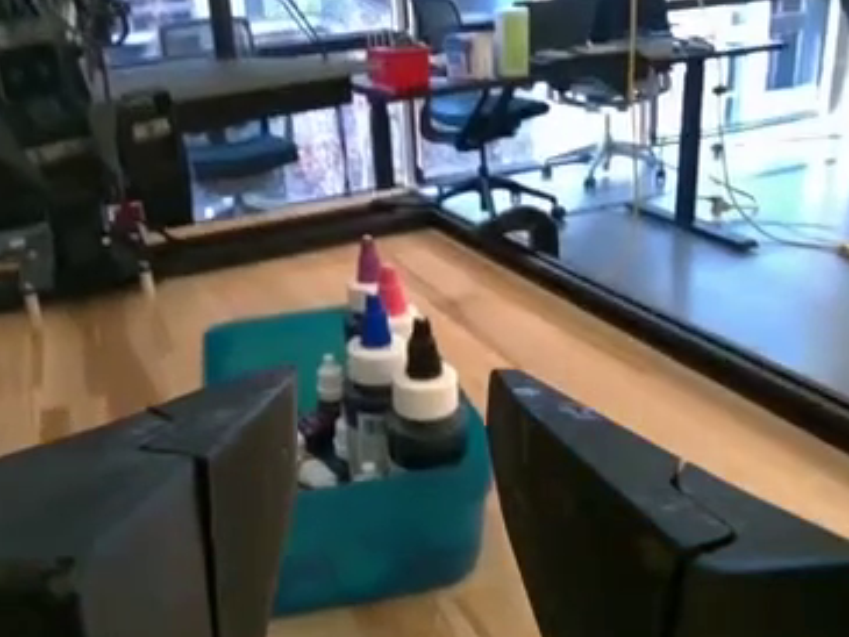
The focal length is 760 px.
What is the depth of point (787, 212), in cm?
321.3
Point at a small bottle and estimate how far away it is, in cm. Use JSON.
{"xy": [426, 421], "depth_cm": 31.0}
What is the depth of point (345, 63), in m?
1.238
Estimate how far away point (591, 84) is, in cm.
303.0
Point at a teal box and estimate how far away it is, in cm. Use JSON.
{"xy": [387, 533], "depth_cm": 31.1}
